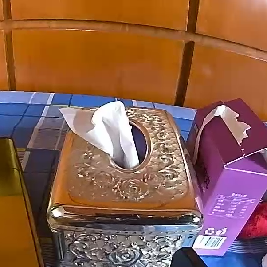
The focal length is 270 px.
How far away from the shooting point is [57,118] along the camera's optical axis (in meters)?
0.471

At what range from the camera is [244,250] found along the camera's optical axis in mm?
286

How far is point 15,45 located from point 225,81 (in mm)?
469

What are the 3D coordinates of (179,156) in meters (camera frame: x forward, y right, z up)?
(0.239, 0.041, -0.019)

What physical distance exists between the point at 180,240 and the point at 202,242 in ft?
0.257

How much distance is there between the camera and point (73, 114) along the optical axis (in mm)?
237

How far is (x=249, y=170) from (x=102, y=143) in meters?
0.129

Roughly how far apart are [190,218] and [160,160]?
5.8cm

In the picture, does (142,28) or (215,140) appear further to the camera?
(142,28)

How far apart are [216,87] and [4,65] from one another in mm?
478

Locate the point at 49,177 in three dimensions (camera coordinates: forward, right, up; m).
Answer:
(0.339, -0.109, -0.057)

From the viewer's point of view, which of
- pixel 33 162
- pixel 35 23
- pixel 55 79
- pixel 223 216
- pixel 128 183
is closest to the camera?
pixel 128 183

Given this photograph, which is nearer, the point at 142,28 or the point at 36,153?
the point at 36,153

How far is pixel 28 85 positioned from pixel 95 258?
1.554 ft

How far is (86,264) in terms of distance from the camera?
20.8 centimetres

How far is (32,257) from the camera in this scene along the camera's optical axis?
0.236 m

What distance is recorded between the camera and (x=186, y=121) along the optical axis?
0.533m

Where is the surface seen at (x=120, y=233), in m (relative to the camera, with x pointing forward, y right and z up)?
(0.187, -0.007, -0.071)

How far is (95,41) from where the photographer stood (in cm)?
53.9

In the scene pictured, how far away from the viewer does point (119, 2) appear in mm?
503

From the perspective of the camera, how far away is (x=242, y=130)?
239 mm

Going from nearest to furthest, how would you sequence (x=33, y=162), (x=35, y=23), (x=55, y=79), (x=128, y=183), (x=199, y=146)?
(x=128, y=183) < (x=199, y=146) < (x=33, y=162) < (x=35, y=23) < (x=55, y=79)

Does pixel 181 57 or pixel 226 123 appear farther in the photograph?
pixel 181 57
